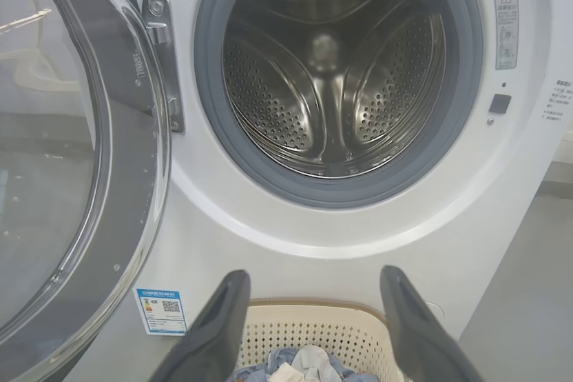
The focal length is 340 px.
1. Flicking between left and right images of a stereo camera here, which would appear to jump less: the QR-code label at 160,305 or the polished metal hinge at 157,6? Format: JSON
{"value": "the QR-code label"}
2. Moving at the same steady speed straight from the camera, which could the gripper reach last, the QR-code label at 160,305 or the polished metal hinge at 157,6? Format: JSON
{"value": "the QR-code label"}
